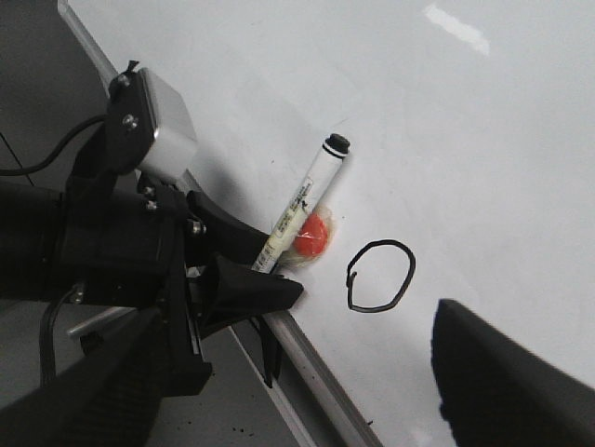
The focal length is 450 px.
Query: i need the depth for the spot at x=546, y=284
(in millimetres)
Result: 203 millimeters
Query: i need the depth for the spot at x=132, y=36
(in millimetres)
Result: 448 millimeters
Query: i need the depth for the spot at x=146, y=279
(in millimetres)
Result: 224 millimeters
